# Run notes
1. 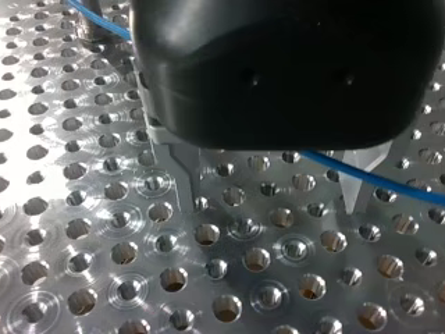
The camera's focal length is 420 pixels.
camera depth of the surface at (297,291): 13 cm
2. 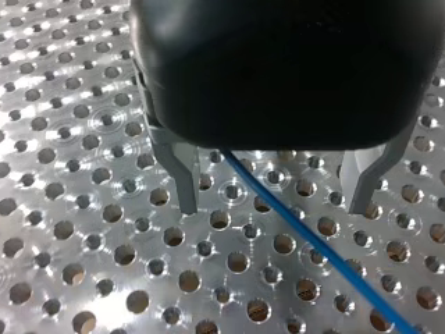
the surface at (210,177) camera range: 19 cm
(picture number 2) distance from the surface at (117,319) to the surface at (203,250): 4 cm
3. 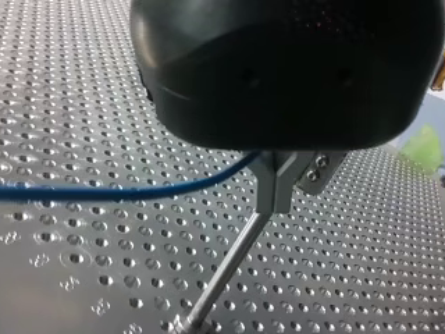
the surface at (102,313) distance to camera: 20 cm
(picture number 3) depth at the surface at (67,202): 26 cm
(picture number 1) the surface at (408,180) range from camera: 17 cm
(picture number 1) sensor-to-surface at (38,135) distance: 18 cm
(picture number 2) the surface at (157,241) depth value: 17 cm
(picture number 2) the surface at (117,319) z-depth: 16 cm
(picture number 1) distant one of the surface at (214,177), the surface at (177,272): The surface at (214,177)
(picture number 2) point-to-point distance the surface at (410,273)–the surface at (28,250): 15 cm
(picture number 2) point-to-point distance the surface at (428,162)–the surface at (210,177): 10 cm
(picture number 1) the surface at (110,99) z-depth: 20 cm
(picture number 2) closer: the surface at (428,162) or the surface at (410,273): The surface at (410,273)
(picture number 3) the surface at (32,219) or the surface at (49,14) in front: The surface at (32,219)
